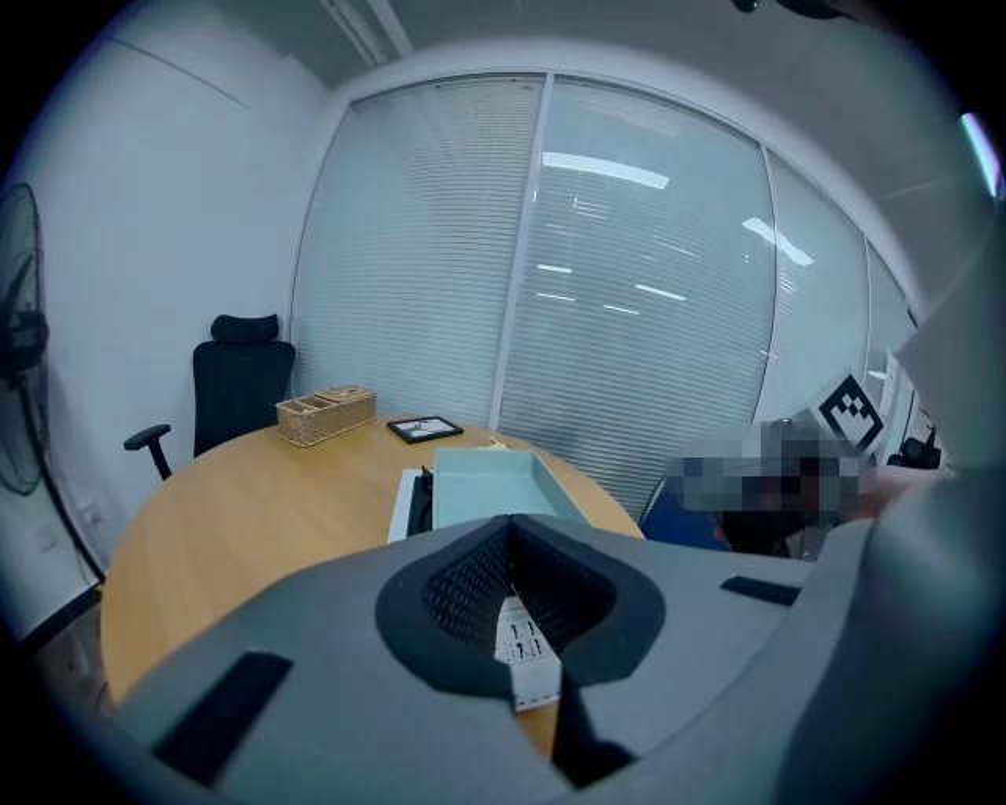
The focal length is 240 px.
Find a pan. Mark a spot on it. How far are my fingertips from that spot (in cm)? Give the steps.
Where the fingertips would meet: at (521, 510), depth ~ 11.0 cm
Pan: at (488, 481), depth ~ 33.7 cm
Ahead = object depth - fingertip depth = 33.7 - 11.0 = 22.7 cm
Right of the fingertips ~ -3.3 cm
Down from the fingertips ~ 6.5 cm
Straight-line distance = sqrt(ahead**2 + right**2 + down**2) = sqrt(22.7**2 + (-3.3)**2 + 6.5**2) = 23.8 cm
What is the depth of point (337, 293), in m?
0.834
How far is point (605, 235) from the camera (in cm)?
68.3
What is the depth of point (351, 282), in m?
0.819
